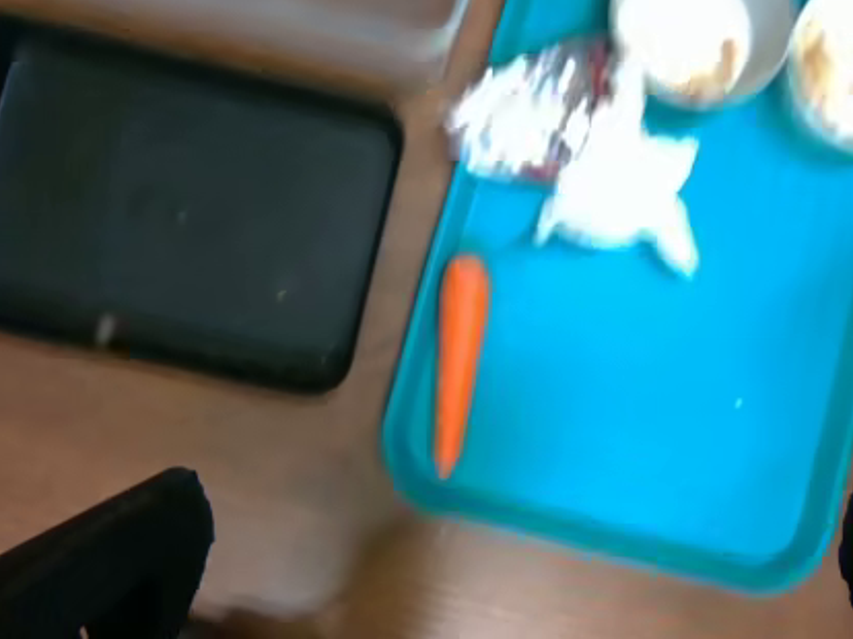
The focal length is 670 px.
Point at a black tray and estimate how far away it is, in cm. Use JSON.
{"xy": [155, 196], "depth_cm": 42.2}
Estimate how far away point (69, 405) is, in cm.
41.1
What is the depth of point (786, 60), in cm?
43.8
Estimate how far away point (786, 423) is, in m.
0.452
